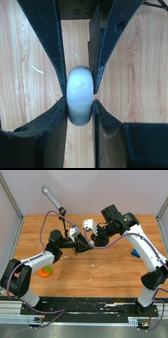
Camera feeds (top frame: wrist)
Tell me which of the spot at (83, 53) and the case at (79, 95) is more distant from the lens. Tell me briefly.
I'd go with the spot at (83, 53).
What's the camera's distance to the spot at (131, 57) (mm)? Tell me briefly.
Maybe 402 millimetres.
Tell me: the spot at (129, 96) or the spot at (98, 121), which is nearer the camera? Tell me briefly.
The spot at (98, 121), by the look of it.
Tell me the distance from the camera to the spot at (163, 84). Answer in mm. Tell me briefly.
I'd say 418 millimetres.
